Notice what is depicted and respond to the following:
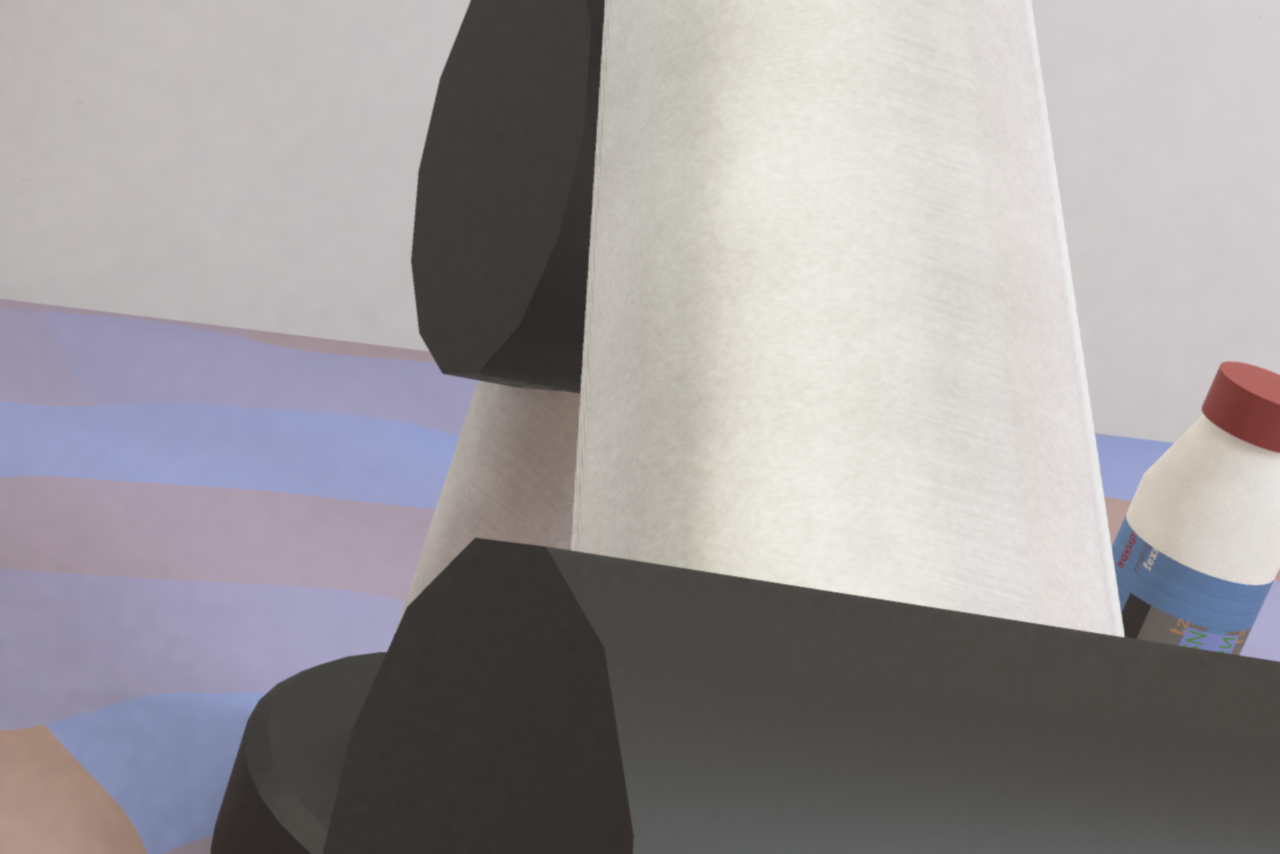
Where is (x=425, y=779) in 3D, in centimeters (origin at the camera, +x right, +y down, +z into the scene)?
(-2.2, 3.6, 26.8)

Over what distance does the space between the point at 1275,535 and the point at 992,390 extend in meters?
0.424

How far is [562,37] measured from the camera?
467mm

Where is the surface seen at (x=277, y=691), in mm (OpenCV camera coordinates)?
(-78, 57, 562)

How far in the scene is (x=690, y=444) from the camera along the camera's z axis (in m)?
0.297

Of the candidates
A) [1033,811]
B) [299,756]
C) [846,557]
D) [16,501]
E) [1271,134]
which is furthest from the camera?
[1271,134]

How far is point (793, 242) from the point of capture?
1.034 feet

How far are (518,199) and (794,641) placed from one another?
0.238 meters

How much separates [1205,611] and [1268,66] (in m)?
0.340

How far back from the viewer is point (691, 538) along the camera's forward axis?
0.286m

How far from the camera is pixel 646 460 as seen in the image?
30.0cm

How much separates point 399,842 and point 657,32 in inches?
5.40

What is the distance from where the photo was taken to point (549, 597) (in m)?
0.246

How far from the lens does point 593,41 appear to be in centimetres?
45.5

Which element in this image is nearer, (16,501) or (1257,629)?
(16,501)

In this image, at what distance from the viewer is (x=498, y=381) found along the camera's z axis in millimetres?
493

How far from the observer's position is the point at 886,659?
0.251 metres

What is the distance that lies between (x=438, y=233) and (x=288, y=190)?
321 mm

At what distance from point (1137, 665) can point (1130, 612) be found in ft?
1.485

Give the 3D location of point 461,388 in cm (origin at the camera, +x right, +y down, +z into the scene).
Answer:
(-5.8, -1.3, 85.3)

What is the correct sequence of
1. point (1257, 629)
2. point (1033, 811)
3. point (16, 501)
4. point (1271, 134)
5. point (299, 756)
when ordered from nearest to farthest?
point (1033, 811)
point (299, 756)
point (16, 501)
point (1257, 629)
point (1271, 134)

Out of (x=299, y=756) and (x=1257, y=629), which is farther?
(x=1257, y=629)

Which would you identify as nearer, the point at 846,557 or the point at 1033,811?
the point at 1033,811
